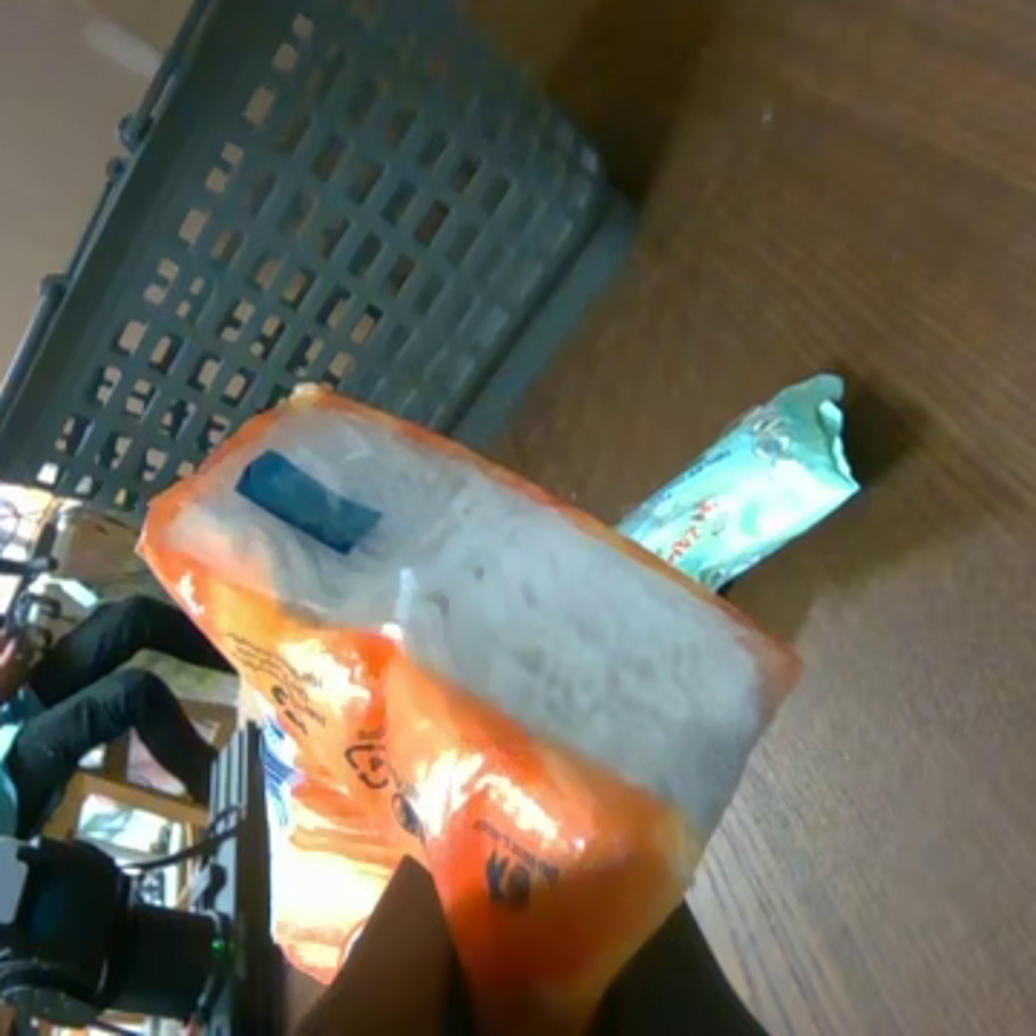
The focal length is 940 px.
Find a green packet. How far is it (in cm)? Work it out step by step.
Pixel: (766, 484)
Opposite edges: (719, 441), (792, 538)
Apparent size = √((792 − 719)² + (538 − 441)²) = 121 px
True size ≈ 5.0 cm
Distance = focal length × true size ÷ apparent size = 940 × 5.0 ÷ 121 = 38.8 cm
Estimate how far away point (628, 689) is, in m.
0.077
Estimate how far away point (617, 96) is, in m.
0.729
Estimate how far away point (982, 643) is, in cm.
29.9
